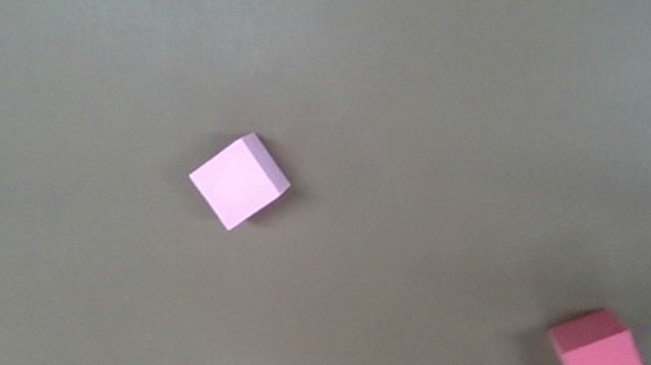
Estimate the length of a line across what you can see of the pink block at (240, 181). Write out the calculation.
Physical size ≈ 6.0 cm
Edge pixels: (220, 152), (260, 208)
Apparent size = √((260 − 220)² + (208 − 152)²) = 69 px
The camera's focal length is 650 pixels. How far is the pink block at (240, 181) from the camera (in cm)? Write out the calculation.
Depth = focal length × physical size ÷ apparent size = 650 × 6.0 ÷ 69 = 56.5 cm
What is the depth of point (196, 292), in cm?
66.5
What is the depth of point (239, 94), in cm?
61.7
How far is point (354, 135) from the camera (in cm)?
61.2
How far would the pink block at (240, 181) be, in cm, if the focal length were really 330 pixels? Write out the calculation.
Depth = focal length × physical size ÷ apparent size = 330 × 6.0 ÷ 69 = 28.7 cm
